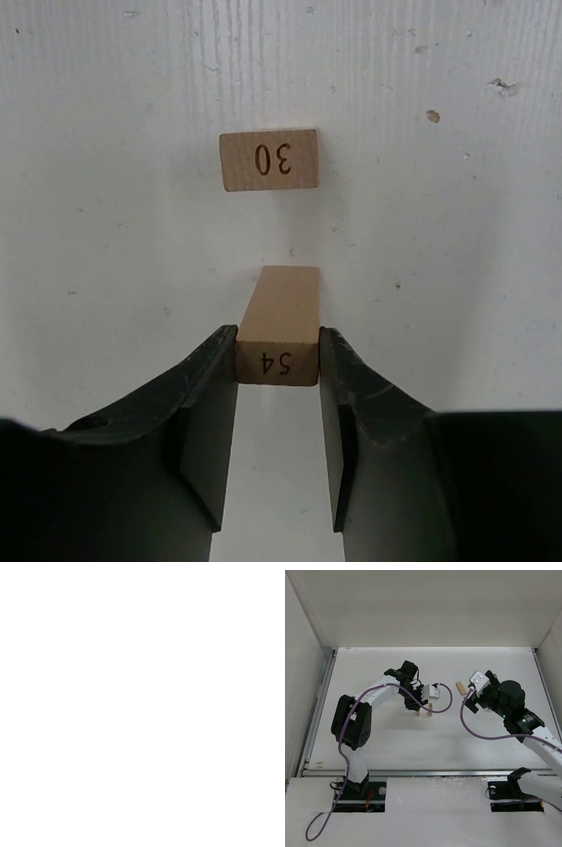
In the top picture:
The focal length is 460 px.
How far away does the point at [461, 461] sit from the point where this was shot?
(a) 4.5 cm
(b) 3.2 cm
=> (b)
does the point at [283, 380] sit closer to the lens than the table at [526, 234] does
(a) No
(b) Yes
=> (b)
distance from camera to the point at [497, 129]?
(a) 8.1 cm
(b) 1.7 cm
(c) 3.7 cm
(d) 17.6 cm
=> (d)
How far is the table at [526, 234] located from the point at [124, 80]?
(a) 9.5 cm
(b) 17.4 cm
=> (b)
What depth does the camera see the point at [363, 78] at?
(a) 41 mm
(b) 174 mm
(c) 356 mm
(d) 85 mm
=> (b)
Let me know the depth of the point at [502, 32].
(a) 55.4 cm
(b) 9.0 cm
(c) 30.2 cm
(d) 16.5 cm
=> (d)
